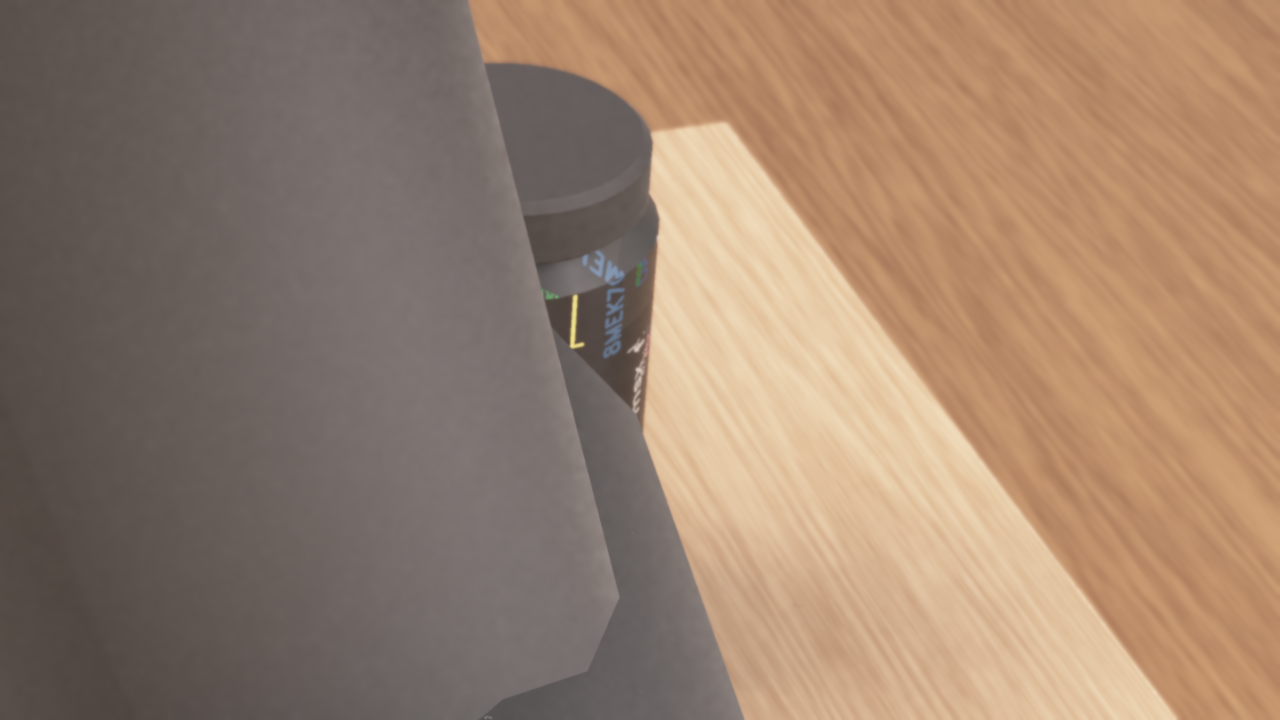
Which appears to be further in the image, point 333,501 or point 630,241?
point 630,241

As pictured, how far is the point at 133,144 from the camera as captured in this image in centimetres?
28.5

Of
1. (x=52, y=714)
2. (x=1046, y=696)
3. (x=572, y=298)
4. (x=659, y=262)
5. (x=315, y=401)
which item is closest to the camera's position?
(x=315, y=401)

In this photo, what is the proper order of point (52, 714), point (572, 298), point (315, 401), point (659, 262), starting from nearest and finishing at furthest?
point (315, 401), point (52, 714), point (572, 298), point (659, 262)

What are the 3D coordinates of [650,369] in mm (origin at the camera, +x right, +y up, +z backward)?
(3, -2, -747)

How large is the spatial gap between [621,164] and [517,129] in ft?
0.077

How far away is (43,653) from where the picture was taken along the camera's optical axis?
328 mm

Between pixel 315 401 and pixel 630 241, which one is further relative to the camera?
pixel 630 241

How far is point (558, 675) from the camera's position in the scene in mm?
356

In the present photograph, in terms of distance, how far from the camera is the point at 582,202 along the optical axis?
56.7 centimetres

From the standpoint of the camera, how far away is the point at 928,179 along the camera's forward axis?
7.263 feet

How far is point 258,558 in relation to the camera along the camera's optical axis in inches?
12.46

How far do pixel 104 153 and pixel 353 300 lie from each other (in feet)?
0.113

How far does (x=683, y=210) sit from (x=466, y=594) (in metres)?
0.480

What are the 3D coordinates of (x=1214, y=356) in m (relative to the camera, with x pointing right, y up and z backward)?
(0.398, 0.002, -2.044)

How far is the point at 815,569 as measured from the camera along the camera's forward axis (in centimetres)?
68.5

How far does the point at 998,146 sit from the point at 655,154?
1456 mm

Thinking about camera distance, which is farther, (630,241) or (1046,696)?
(1046,696)

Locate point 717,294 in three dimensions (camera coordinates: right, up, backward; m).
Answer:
(0.020, 0.017, -0.777)

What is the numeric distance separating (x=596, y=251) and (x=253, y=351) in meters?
0.278

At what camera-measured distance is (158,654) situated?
32.4 cm

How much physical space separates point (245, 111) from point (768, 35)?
83.11 inches

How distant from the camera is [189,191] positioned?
0.290 metres
